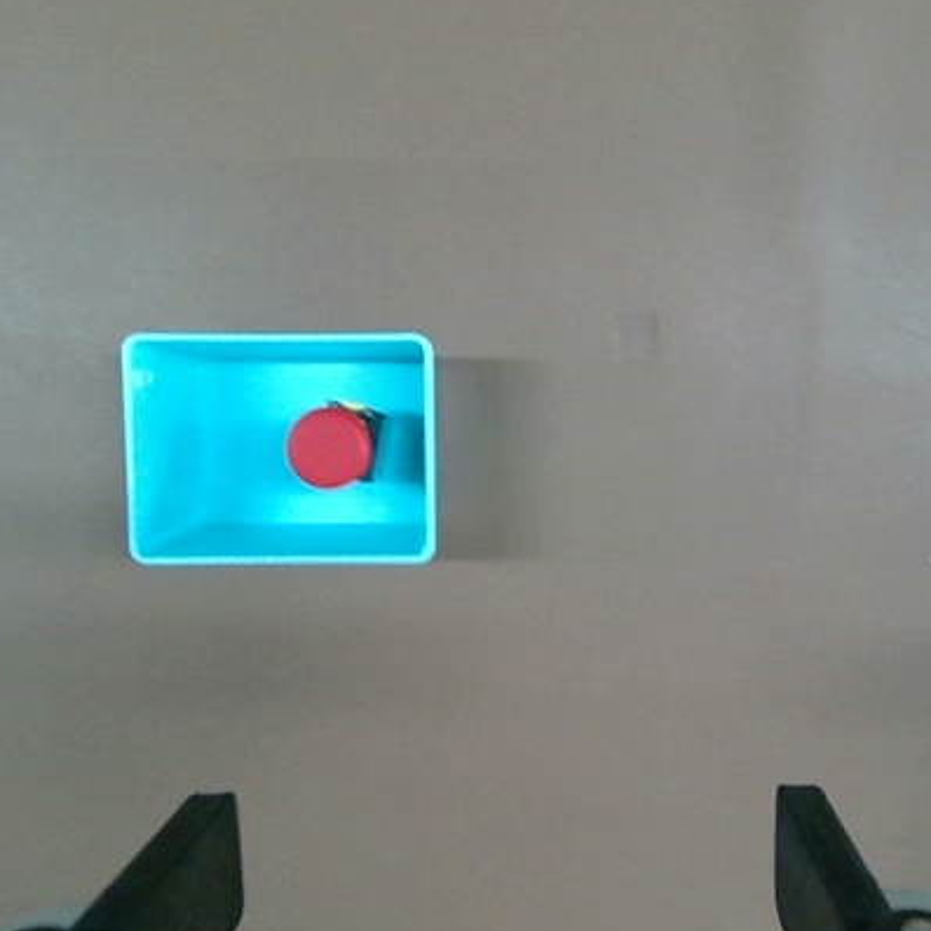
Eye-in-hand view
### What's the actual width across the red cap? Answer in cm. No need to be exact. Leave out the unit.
4

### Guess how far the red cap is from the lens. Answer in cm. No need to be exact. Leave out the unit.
42

